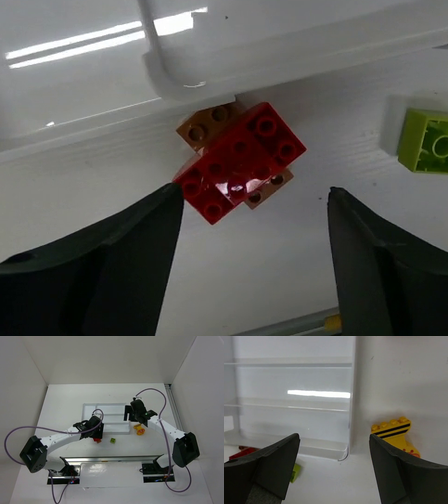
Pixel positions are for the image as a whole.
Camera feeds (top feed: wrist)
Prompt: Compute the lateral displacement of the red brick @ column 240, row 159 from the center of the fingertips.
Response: left: 0.7 cm

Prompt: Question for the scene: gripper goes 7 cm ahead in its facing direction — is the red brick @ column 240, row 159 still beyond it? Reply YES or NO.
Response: NO

